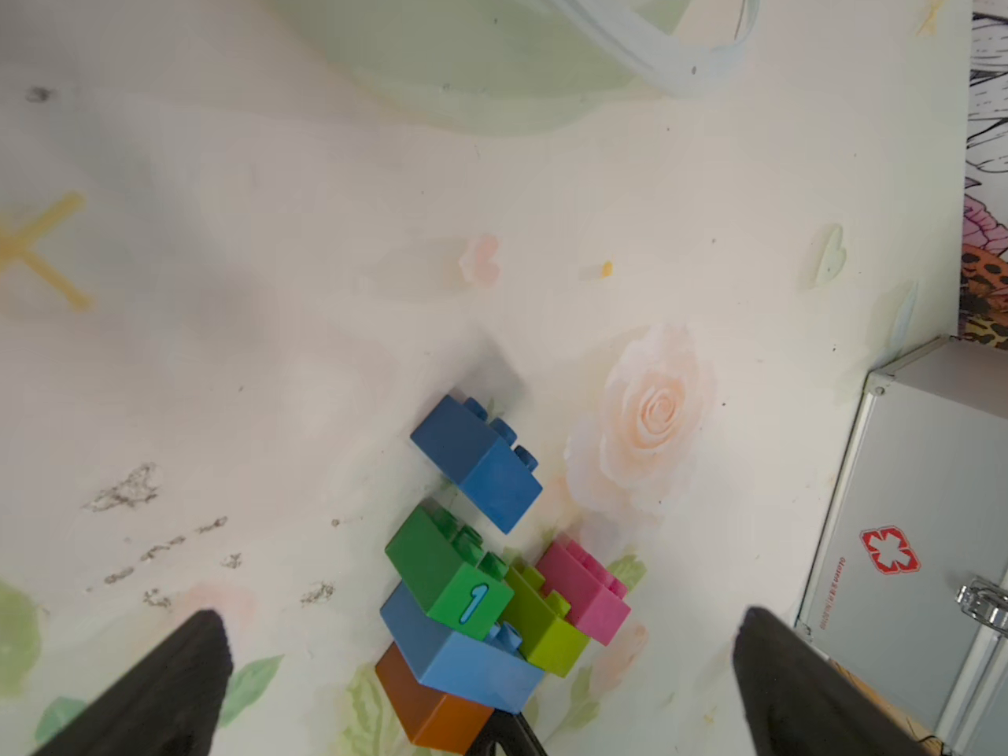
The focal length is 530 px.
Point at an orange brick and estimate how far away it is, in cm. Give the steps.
Position in the image: (442, 720)
Endpoints: (377, 675), (473, 740)
Span in the image = √((473 - 377)² + (740 - 675)²) = 116 px
Physical span ≈ 4.3 cm
Distance = focal length × physical span / span in the image = 530 × 4.3 / 116 = 19.6 cm
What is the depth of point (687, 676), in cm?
38.5
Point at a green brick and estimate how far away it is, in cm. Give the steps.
Position in the image: (452, 576)
Endpoints: (397, 532), (502, 611)
Span in the image = √((502 - 397)² + (611 - 532)²) = 131 px
Physical span ≈ 4.5 cm
Distance = focal length × physical span / span in the image = 530 × 4.5 / 131 = 18.2 cm
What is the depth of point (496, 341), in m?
0.191
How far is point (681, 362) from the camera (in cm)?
26.3
